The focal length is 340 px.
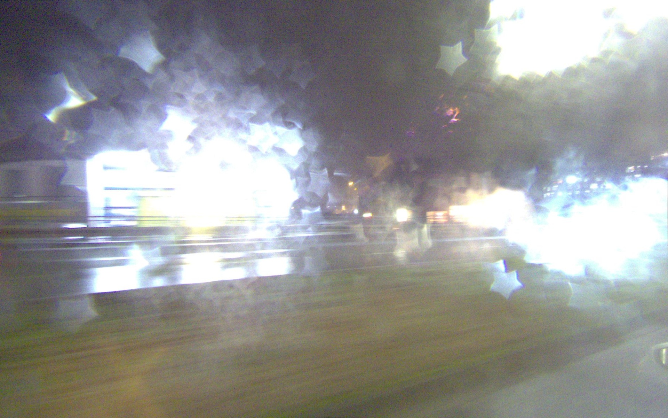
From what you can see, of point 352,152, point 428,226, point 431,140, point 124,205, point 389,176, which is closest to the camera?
point 431,140

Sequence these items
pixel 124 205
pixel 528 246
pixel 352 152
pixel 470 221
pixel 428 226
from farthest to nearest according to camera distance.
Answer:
pixel 124 205, pixel 470 221, pixel 428 226, pixel 352 152, pixel 528 246

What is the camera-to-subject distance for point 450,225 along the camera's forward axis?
2008 centimetres

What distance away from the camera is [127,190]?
82.5 ft

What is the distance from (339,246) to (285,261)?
6089 mm

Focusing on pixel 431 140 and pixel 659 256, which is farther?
pixel 659 256

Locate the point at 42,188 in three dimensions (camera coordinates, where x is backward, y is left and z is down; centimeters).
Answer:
(-2178, 1872, -140)

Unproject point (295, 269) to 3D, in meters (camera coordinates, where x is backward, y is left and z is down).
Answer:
(-8.69, 1.03, 1.40)

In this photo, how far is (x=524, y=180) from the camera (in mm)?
8136

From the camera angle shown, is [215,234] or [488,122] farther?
[215,234]

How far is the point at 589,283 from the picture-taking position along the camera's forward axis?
6450 mm

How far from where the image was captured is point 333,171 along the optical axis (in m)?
17.5

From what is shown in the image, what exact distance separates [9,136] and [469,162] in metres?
21.5

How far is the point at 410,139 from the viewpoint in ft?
23.3

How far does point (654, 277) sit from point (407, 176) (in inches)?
1076

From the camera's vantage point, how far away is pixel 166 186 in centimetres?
2648

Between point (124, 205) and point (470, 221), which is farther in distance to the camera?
point (124, 205)

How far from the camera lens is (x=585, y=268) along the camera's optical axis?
811cm

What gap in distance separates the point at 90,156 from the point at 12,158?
14.6 feet

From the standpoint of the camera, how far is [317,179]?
58.7 feet

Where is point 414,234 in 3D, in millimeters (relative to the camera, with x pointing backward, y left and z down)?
(-18791, -4252, 1208)

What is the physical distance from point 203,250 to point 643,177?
15048 mm

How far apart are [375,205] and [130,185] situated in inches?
931
